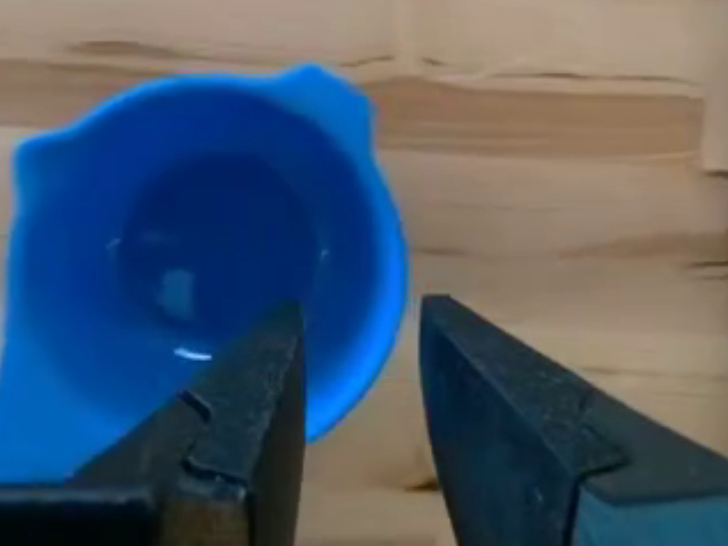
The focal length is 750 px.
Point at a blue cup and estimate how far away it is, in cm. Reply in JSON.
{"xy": [205, 212], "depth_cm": 17.6}
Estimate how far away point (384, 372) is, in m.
0.195
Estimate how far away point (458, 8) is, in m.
0.190
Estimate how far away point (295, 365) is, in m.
0.081
